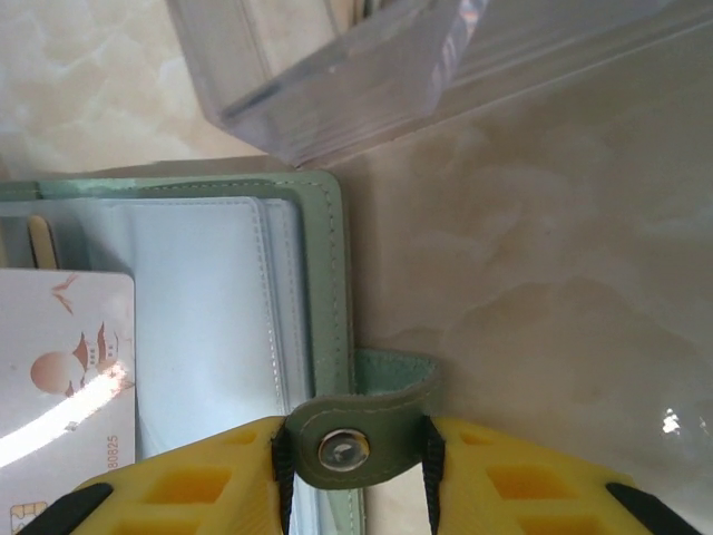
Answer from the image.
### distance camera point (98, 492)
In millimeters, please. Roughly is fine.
62 mm from the camera.

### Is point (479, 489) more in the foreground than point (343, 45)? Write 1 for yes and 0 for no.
1

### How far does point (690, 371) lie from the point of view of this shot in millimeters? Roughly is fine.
I'd estimate 79 mm.

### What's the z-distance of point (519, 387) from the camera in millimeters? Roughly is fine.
Looks like 92 mm.

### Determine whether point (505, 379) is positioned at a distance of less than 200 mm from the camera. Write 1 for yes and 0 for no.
1

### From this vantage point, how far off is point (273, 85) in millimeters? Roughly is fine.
Depth: 96 mm.

